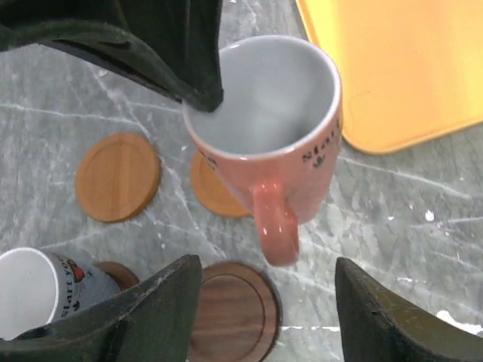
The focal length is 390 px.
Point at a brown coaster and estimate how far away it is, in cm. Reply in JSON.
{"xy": [119, 170], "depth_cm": 37.4}
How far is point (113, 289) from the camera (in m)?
0.33
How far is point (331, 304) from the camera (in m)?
0.30
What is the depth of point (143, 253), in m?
0.35
